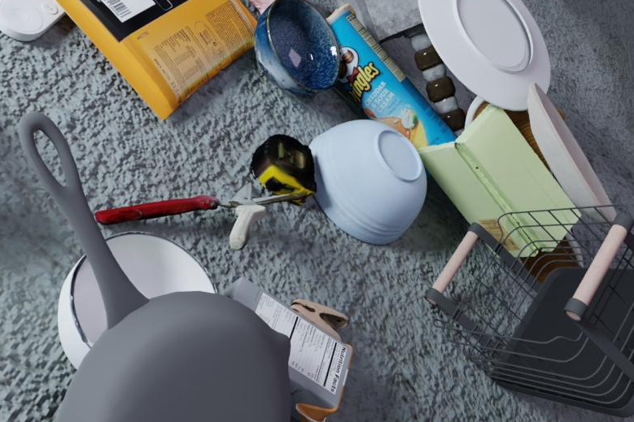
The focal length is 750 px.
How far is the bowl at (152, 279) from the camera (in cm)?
55.6
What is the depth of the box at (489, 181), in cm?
87.9
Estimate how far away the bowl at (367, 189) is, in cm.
83.8
